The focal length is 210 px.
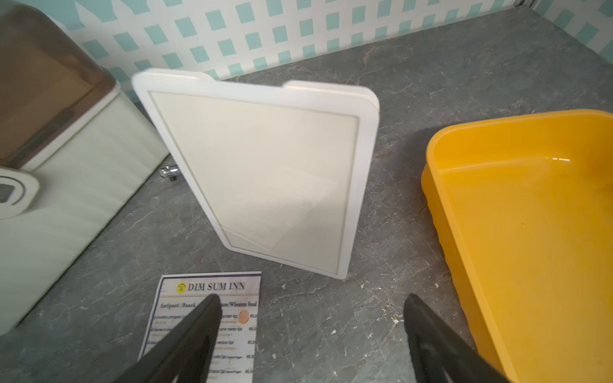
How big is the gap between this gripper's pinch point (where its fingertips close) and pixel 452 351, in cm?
5.3

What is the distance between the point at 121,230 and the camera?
33.2cm

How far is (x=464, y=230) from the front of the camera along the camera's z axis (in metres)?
0.28

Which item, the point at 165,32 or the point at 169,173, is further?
the point at 165,32

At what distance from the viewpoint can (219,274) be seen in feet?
0.94

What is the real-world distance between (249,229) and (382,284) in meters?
0.17

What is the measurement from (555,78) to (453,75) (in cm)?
17.0

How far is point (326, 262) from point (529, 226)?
267 mm

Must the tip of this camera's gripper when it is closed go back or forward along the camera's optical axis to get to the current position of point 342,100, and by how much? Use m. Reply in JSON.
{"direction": "forward", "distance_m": 0.021}

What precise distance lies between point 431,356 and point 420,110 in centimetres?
39.2

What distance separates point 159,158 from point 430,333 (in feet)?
1.42

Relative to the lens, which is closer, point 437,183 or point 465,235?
point 437,183

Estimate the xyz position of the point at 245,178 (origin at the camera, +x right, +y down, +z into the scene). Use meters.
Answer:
(-0.055, -0.006, 0.184)

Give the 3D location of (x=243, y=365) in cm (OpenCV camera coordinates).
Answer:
(-7.3, 18.9, 24.0)

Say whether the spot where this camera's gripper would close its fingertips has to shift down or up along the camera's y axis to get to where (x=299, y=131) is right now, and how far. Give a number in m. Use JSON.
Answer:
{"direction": "up", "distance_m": 0.083}

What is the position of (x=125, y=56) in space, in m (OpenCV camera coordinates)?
(-0.374, -0.248, 0.436)

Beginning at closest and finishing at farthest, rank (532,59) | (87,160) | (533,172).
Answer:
(87,160)
(533,172)
(532,59)

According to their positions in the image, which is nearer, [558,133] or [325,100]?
[325,100]

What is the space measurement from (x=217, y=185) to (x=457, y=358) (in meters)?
0.20

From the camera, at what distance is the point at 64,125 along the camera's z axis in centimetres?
24.5

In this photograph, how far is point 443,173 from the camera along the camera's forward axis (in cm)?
31.8

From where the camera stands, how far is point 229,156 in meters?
0.17

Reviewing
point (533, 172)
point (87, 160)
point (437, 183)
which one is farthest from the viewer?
point (533, 172)

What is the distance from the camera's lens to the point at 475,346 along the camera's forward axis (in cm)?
22.8

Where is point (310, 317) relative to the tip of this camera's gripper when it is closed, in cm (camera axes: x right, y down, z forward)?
(0.2, 9.7, 16.0)

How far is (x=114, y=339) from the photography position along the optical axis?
26.4cm

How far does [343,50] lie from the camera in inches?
19.18
